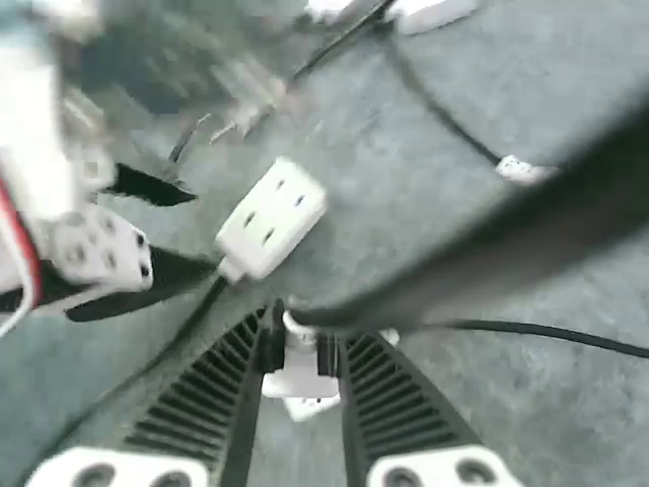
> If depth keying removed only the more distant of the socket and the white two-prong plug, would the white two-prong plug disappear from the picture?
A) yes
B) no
B) no
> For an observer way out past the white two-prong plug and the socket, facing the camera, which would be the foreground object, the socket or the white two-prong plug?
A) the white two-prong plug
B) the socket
B) the socket
